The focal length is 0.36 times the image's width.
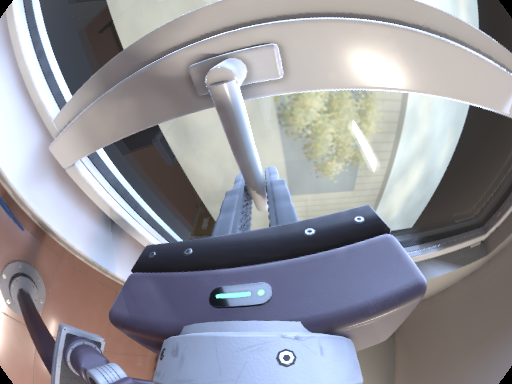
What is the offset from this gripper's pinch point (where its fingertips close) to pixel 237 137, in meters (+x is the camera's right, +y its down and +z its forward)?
(-0.014, -0.023, -0.072)

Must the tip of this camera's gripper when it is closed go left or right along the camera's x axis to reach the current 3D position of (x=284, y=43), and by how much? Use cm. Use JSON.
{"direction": "right", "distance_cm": 1.8}

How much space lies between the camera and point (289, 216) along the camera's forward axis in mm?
97

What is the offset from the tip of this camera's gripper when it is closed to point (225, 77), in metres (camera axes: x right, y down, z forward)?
(-0.019, -0.052, -0.096)

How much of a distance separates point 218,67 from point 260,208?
0.124 metres

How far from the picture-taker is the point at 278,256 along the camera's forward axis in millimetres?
60

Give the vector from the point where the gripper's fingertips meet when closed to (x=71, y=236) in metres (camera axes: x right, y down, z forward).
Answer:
(-0.420, 0.112, 0.080)

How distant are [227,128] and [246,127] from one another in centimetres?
1.2

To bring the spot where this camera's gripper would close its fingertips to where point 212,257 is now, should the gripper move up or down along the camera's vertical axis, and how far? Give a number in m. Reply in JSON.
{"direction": "down", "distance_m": 0.036}

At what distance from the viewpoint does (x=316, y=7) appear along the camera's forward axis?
98 millimetres

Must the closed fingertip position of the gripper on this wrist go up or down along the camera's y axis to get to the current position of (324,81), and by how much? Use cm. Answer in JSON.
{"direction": "up", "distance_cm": 7.5}

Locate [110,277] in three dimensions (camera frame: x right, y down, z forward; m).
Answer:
(-1.153, 0.677, 1.051)

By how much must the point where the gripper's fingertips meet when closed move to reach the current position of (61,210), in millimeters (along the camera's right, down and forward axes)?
(-429, 52, 62)

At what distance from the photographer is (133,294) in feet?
0.173

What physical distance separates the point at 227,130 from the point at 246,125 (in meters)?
0.012

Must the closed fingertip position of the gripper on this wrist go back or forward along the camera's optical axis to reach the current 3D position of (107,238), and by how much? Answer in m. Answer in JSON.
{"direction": "forward", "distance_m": 0.186}

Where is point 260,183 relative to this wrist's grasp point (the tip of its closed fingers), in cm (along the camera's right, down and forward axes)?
(0.1, 0.4, -3.7)

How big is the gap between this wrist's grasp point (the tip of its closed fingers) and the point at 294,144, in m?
2.036

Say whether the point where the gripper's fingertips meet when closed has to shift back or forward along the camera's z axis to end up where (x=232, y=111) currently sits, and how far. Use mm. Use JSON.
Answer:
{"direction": "back", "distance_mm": 85}

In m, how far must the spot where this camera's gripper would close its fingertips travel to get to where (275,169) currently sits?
0.025
